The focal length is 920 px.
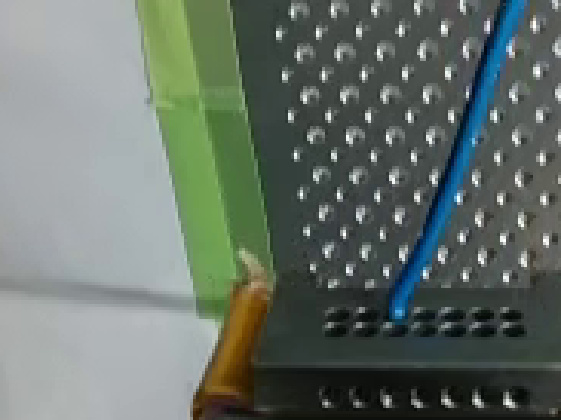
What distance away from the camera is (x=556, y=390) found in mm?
107

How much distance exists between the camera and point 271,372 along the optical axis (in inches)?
4.41

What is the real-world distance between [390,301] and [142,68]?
1.199 feet

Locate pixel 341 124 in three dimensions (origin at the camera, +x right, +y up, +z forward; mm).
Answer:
(29, 40, 433)

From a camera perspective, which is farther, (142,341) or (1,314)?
(1,314)

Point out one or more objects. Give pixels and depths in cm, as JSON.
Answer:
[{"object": "metal connector", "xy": [427, 357], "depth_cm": 10.9}]

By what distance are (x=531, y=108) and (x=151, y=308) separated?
246mm

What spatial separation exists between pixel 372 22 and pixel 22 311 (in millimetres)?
291

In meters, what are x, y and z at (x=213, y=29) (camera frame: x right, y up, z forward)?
(-0.031, 0.086, 0.443)

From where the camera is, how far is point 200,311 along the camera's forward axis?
1.683ft

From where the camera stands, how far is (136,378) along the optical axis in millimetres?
557

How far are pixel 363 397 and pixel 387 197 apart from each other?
329mm

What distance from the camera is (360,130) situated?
1.411 ft

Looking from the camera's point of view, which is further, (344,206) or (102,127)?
(102,127)

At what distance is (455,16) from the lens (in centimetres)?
39.0

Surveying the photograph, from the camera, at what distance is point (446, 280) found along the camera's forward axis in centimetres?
44.1

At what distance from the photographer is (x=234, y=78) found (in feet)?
1.470

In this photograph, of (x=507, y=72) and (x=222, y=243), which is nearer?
(x=507, y=72)
